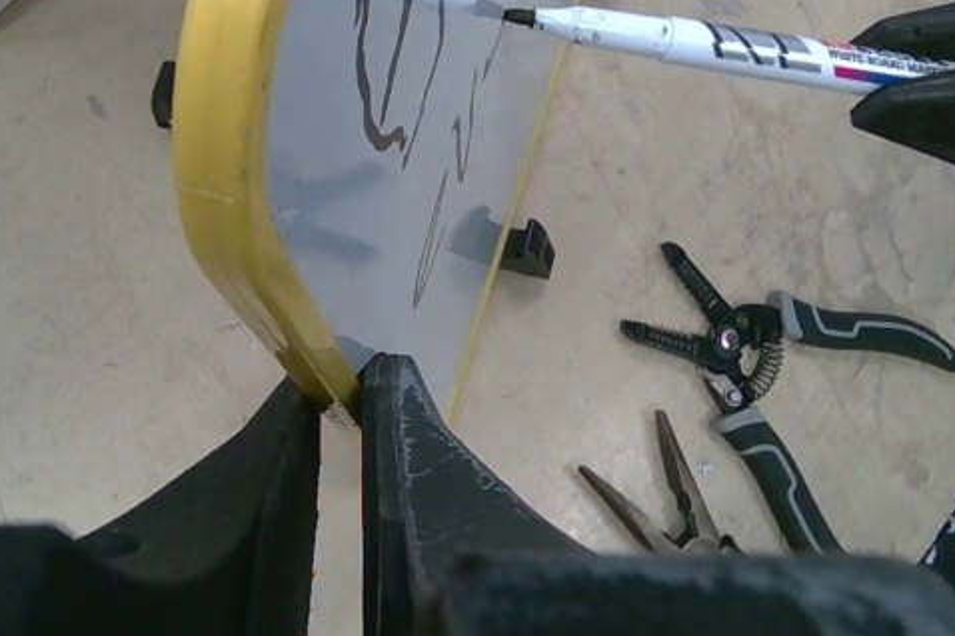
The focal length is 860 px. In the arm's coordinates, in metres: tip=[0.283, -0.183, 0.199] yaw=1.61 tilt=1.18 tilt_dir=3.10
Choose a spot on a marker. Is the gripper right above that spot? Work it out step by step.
Marker: pixel (774, 57)
Going straight down, the gripper lands at: (275, 450)
Error right in the picture ≈ 0.086 m
Error up in the picture ≈ 0.068 m
Picture right, in the arm's axes = (cos(yaw), sin(yaw)) = (cos(1.61), sin(1.61)) = (-0.039, 0.999)
Picture up, in the arm's axes = (-sin(yaw), cos(yaw)) = (-0.999, -0.039)
Move = error right · picture right + error up · picture up = 0.086 · (-0.039, 0.999) + 0.068 · (-0.999, -0.039) = (-0.071, 0.083) m
New position = tip + move = (0.283, -0.183) + (-0.071, 0.083) = (0.212, -0.100) m
Length of the move = √((-0.071)² + 0.083²) = 0.109 m
Lined up (within 0.02 m)? 0.109 ≥ 0.02, so no
